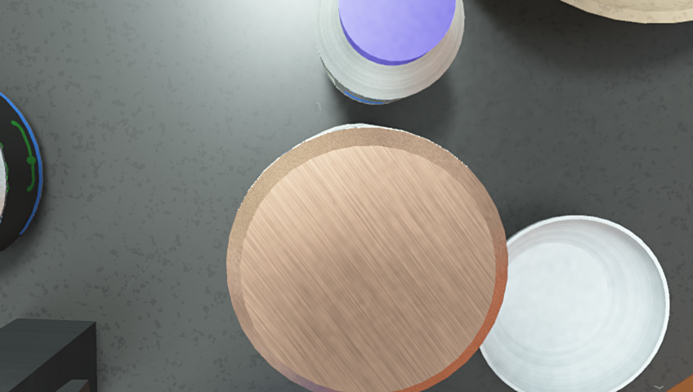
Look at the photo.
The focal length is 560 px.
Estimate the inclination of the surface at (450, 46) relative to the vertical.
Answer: 28°.
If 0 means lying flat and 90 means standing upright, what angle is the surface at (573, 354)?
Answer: 42°.
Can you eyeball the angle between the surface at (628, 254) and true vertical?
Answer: 35°.
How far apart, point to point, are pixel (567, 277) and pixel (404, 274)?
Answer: 15.0 cm.
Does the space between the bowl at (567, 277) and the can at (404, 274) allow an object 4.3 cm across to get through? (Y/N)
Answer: N.
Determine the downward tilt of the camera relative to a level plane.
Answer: 82°.
